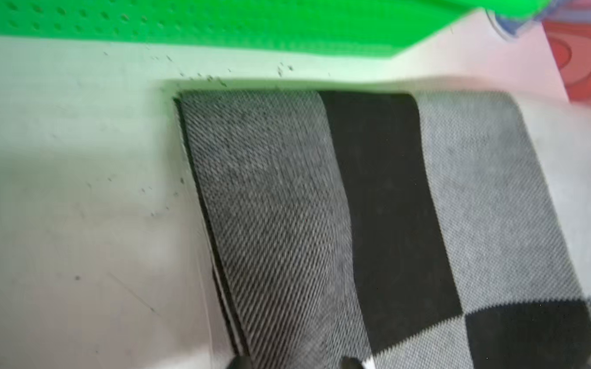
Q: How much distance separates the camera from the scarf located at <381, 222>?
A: Approximately 17.3 cm
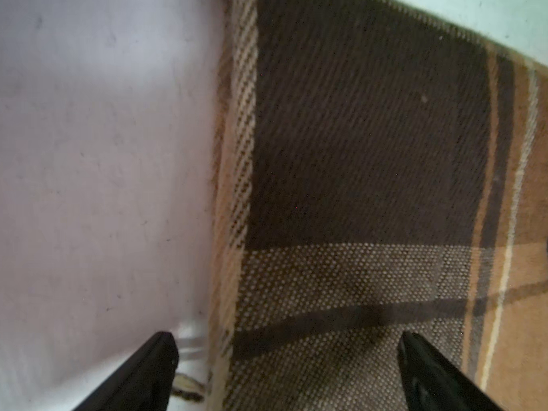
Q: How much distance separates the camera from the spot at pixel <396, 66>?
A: Approximately 8.8 cm
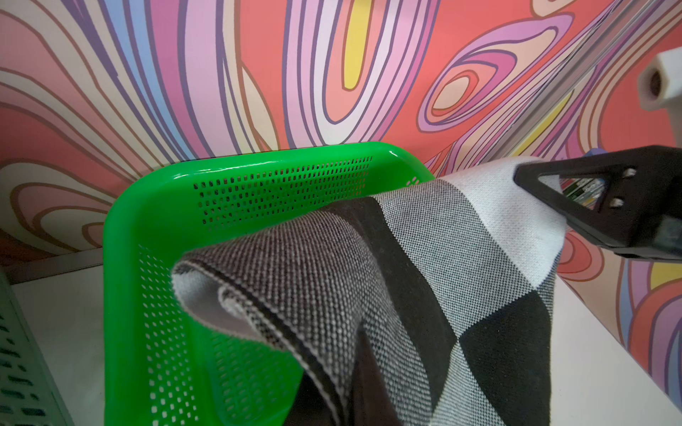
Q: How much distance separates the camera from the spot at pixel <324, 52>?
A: Approximately 24.9 cm
